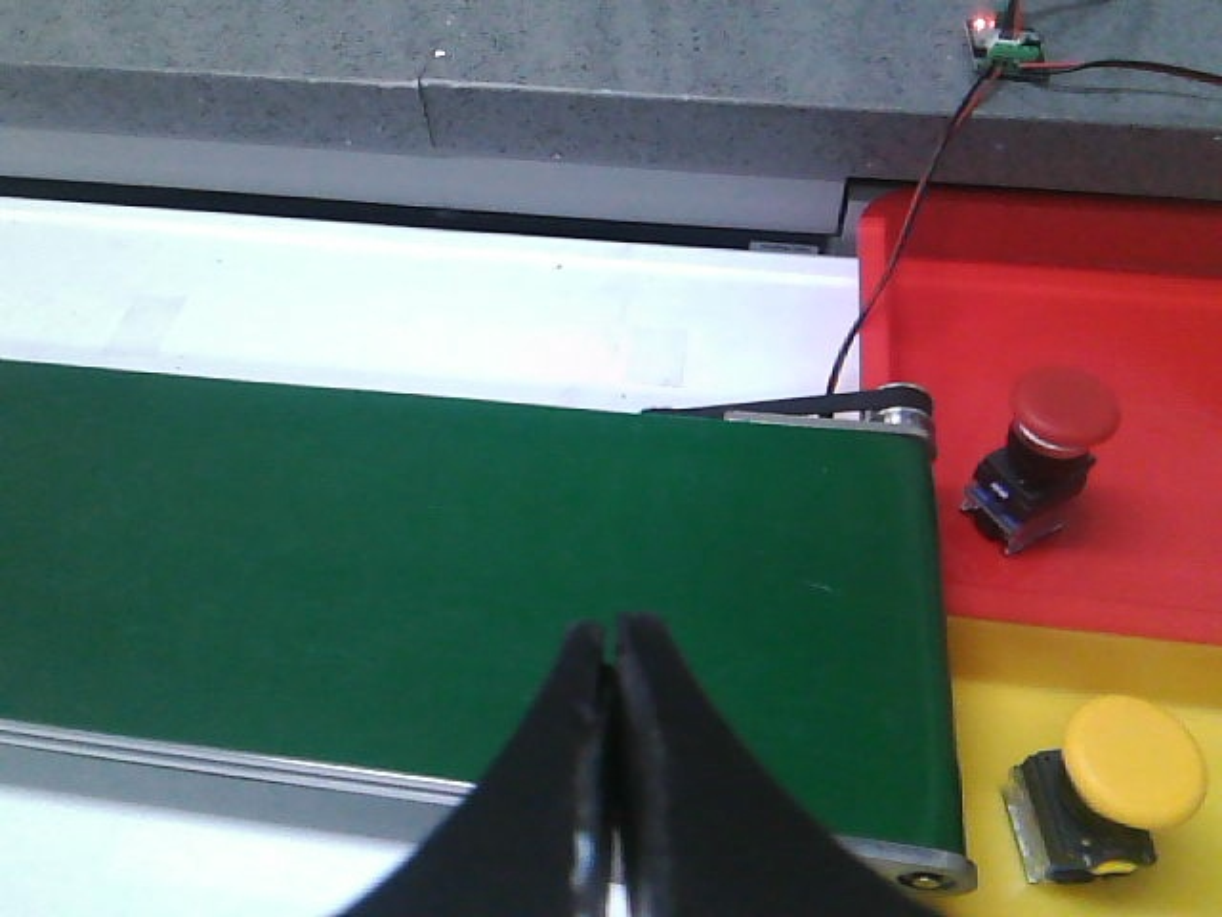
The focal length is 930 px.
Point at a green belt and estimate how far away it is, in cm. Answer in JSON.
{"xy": [442, 537], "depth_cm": 33.3}
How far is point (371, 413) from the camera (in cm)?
36.9
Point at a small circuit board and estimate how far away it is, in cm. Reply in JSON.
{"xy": [1007, 42], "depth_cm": 44.4}
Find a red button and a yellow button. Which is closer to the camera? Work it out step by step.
Red button: pixel (1049, 436), depth ≈ 34.0 cm
Yellow button: pixel (1117, 780), depth ≈ 26.2 cm
Compare the depths: 26.2 < 34.0
Answer: yellow button
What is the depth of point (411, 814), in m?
0.316
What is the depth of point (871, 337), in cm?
43.4
